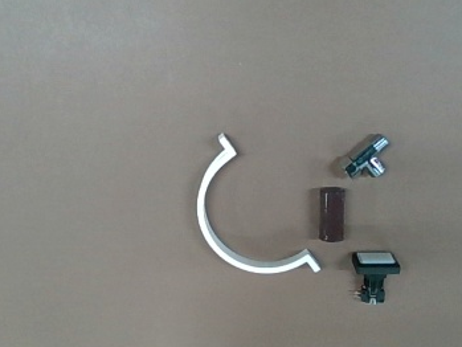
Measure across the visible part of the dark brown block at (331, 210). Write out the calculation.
Physical span ≈ 6.5 cm
Opposite edges: (331, 187), (331, 241)
Span in the image = 241 - 187 = 54 px
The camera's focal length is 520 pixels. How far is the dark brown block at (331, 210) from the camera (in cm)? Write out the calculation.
Depth = focal length * physical span / span in the image = 520 * 6.5 / 54 = 62.6 cm
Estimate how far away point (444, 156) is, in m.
0.60
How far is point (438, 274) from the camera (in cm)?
63.0
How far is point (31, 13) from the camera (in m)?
0.59
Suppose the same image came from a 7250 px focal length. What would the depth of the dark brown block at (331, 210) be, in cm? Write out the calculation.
Depth = focal length * physical span / span in the image = 7250 * 6.5 / 54 = 872.7 cm
